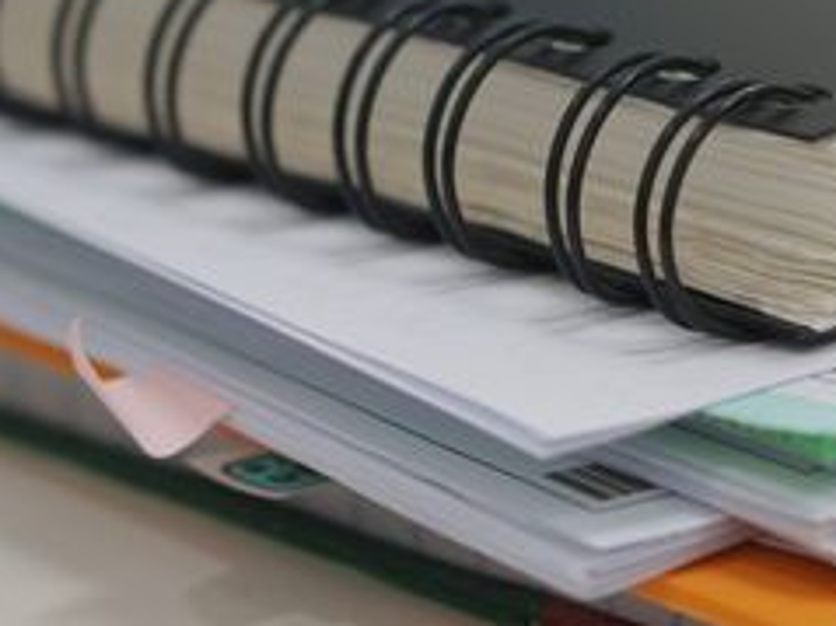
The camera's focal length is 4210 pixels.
For my lab report, what is the width of the metal binder ring near (683, 159) (centimeters)? 2.1 cm
How far does the pink sticky note near (152, 403) sit from the metal binder ring near (683, 159) (centimeters)? 5.6 cm
The metal binder ring near (683, 159) is how far from the camera (centimeters)? 37.2 cm
